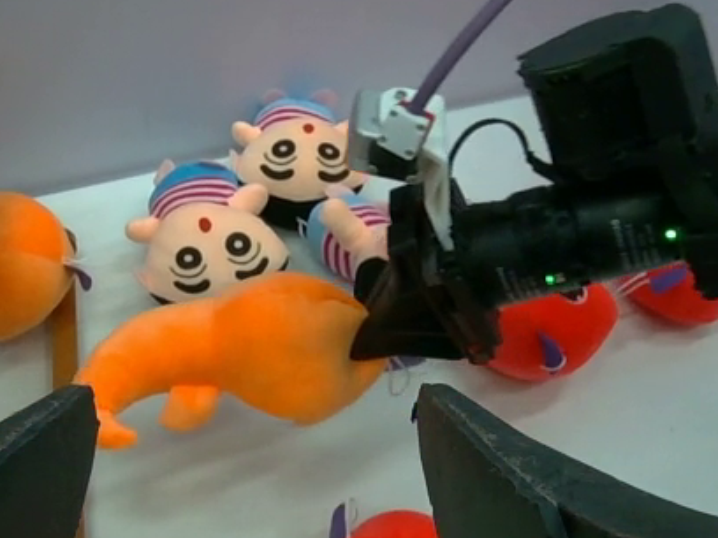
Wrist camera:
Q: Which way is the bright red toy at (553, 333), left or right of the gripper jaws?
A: right
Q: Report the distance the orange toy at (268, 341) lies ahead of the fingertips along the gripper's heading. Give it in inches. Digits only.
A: 6.6
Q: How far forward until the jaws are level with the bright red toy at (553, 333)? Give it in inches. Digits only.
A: 9.7
